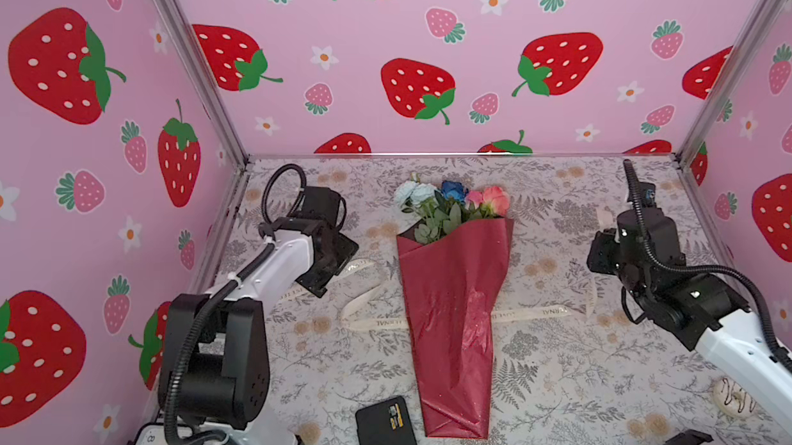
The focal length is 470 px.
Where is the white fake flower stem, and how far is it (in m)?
(413, 193), 1.089 m
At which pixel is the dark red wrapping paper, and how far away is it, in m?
(455, 282), 0.928 m
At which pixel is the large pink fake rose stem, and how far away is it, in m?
(496, 201), 1.094 m
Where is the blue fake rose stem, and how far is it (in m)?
(454, 190), 1.080 m
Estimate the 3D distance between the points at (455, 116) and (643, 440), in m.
0.803
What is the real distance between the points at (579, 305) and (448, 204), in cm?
36.1
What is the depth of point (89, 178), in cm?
74.1
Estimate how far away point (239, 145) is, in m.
1.234
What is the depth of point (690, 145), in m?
1.238
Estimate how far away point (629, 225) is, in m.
0.582
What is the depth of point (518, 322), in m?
0.948
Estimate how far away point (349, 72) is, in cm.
109.3
